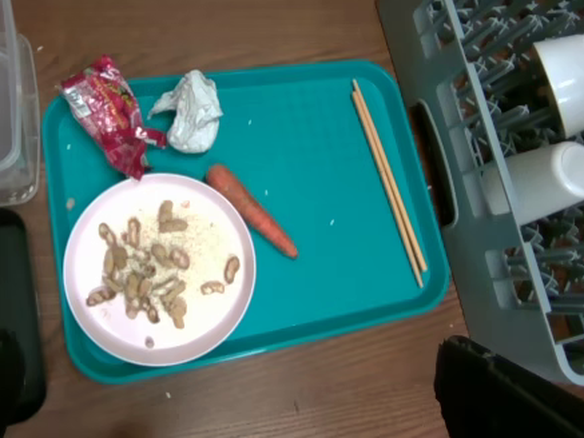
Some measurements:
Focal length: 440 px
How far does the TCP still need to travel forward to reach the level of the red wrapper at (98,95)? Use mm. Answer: 368 millimetres
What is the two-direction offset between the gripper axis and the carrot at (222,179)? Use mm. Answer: left 10 millimetres, down 108 millimetres
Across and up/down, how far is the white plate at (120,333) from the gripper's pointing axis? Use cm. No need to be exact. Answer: left 11 centimetres, down 23 centimetres
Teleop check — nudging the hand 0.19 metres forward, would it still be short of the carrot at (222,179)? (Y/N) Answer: Y
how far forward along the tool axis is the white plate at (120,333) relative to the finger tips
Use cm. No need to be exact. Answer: 25 centimetres
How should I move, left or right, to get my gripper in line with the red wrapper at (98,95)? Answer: left
